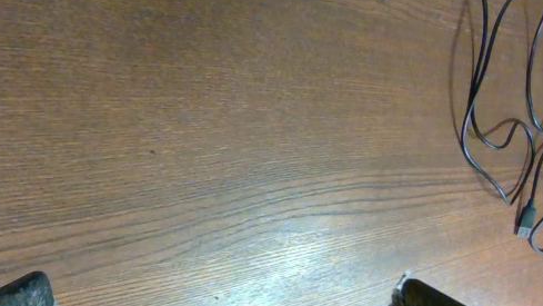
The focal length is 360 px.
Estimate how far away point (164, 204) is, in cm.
21.6
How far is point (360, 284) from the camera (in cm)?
31.7
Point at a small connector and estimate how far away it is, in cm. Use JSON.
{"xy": [528, 215], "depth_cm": 45.6}
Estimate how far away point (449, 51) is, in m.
0.343
